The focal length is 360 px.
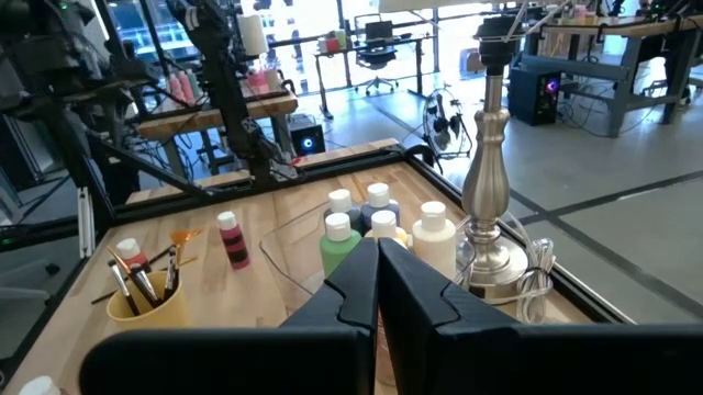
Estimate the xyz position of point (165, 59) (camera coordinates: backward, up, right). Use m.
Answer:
(-2.222, 0.859, -1.149)

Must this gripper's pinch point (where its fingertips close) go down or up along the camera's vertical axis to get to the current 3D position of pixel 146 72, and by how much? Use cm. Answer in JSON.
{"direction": "up", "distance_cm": 18.9}

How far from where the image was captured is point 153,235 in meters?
0.747

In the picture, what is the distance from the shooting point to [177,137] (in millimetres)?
1769

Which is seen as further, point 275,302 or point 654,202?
point 654,202

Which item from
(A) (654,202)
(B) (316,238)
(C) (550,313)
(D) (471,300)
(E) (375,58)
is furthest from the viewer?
(E) (375,58)

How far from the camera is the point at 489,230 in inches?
18.78

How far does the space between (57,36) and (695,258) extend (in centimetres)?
231.3

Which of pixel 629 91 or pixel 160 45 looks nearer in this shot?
pixel 160 45

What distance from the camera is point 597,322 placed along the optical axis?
1.352ft

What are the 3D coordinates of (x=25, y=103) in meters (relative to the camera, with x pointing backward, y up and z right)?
(-0.465, 0.122, -0.424)

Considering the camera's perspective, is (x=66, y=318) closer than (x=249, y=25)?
Yes

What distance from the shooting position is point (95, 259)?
2.271 ft

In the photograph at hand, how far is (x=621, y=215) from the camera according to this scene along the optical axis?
6.427 ft

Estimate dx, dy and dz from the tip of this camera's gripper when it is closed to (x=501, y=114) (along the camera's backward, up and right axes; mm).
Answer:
(-302, 114, 165)

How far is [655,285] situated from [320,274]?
5.431 ft

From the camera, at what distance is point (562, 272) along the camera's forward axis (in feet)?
1.568

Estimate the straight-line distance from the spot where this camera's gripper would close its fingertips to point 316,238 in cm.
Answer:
56.8

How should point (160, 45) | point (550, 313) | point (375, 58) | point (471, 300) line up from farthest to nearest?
point (375, 58) → point (160, 45) → point (550, 313) → point (471, 300)

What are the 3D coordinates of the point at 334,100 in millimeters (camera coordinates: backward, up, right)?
(-4669, 1260, -192)

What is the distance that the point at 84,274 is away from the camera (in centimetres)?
65.2

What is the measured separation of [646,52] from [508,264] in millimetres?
3075

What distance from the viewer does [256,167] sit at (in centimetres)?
85.0

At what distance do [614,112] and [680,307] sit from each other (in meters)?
1.960

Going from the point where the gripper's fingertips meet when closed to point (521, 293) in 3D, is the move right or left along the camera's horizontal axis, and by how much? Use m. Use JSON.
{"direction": "right", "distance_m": 0.208}

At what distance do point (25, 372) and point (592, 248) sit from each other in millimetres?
2080

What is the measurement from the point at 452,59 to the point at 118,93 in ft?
15.803
